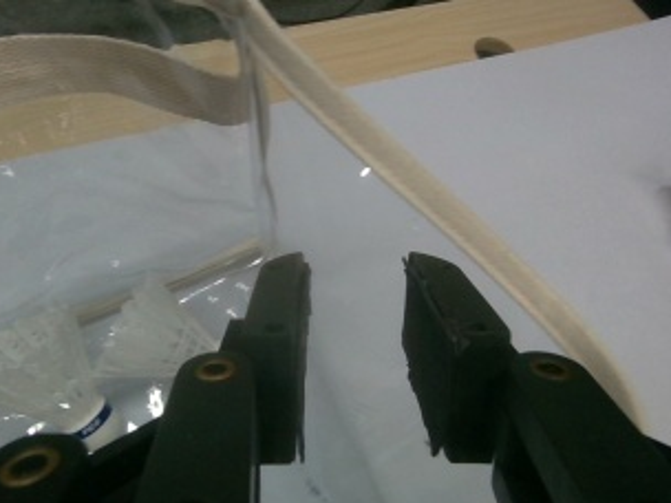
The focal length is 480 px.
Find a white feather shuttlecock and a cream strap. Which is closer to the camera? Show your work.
White feather shuttlecock: pixel (157, 336), depth: about 29.2 cm
Cream strap: pixel (336, 111), depth: about 13.5 cm
Compare the depths: 13.5 < 29.2
Answer: cream strap
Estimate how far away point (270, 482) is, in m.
0.28
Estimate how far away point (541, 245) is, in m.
0.39
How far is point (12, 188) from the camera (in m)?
0.33
